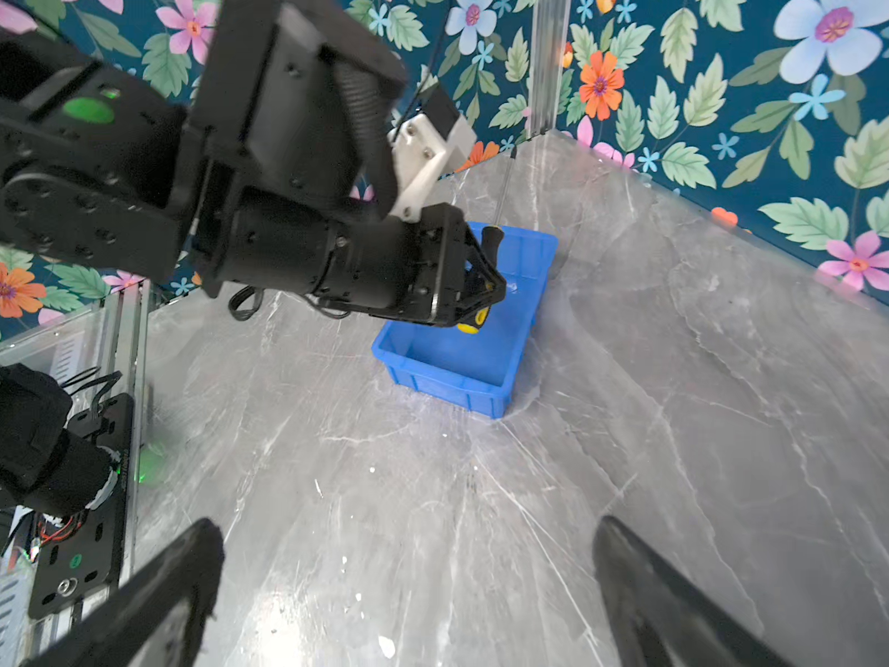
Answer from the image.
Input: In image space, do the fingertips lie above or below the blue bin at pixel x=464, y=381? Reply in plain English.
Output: The fingertips appear below the blue bin at pixel x=464, y=381 in the photo.
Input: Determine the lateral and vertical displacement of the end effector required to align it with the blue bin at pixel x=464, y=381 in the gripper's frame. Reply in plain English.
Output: Aligning the claw with the blue bin at pixel x=464, y=381 in the tool frame takes 57 millimetres to the right and 98 millimetres down.
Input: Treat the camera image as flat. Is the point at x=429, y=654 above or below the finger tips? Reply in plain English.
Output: The point at x=429, y=654 appears below the finger tips in the camera image.
